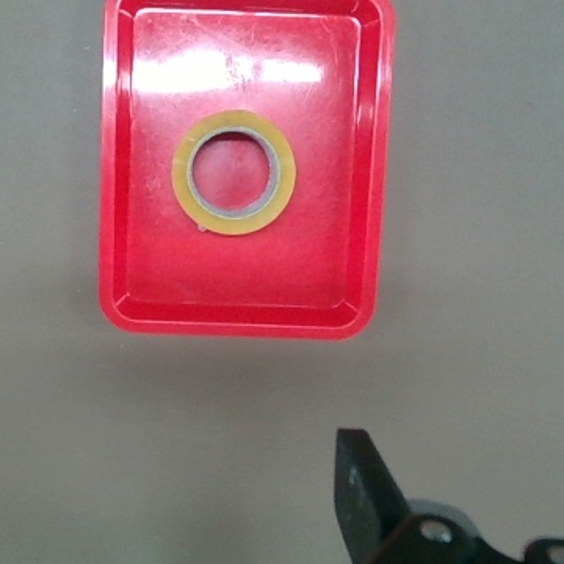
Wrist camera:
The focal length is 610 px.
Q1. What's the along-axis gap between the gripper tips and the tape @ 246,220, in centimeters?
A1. 39.7

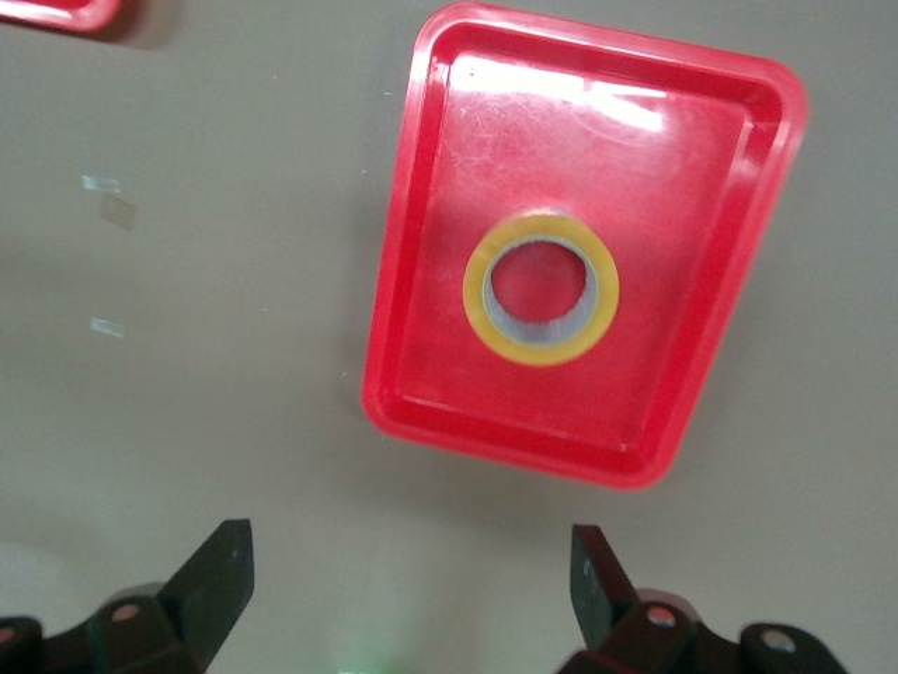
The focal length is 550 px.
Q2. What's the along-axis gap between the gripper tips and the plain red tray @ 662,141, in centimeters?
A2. 24.8

